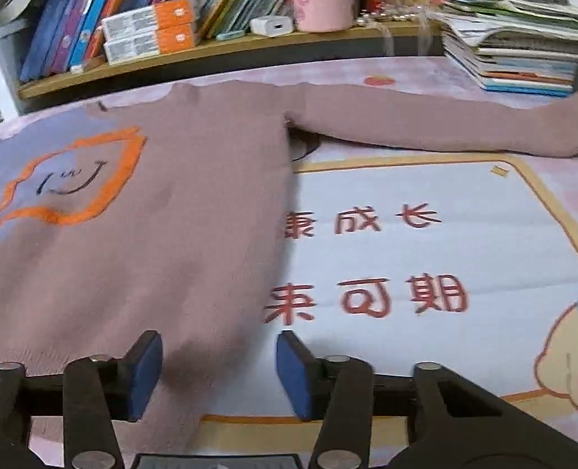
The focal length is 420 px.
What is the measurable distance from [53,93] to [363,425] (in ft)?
2.513

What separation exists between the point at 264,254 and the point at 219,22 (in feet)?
1.737

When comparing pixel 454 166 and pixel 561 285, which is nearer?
pixel 561 285

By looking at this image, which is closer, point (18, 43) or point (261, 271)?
point (261, 271)

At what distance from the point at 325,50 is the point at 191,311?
528 mm

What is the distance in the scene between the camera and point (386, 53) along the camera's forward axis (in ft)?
1.841

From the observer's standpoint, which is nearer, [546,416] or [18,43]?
[546,416]

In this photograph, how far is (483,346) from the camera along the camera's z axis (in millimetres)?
164

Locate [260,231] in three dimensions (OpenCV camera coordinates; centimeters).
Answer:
(-1.6, -0.2, 23.0)

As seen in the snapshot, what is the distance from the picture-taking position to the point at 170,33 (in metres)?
0.566

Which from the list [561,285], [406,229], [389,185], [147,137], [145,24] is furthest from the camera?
[145,24]

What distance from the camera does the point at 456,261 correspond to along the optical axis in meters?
0.208

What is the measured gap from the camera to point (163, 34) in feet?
1.858

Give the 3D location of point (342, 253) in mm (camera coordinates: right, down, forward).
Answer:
(29, 10, 223)

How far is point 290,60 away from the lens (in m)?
0.599

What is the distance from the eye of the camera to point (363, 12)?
1.838 ft

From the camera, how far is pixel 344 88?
0.381 m

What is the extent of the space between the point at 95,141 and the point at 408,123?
0.291 m

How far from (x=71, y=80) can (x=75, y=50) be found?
0.249 feet

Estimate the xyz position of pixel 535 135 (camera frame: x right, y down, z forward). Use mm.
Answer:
(216, -83, 309)

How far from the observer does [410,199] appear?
258 millimetres

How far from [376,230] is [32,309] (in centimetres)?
18.9

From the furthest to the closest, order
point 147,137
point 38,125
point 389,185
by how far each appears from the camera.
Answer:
point 38,125 → point 147,137 → point 389,185
